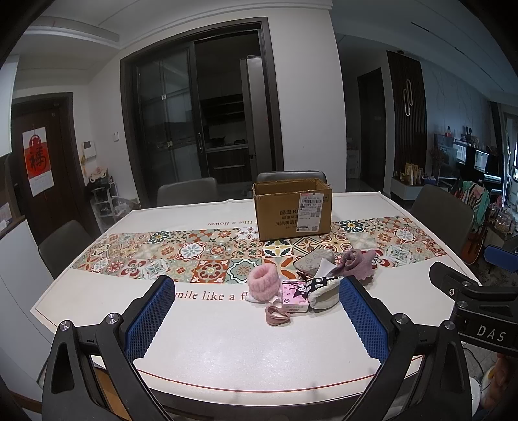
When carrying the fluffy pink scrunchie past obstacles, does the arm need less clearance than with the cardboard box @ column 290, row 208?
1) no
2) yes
2)

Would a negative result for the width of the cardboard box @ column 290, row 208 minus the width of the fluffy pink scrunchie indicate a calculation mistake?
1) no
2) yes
2)

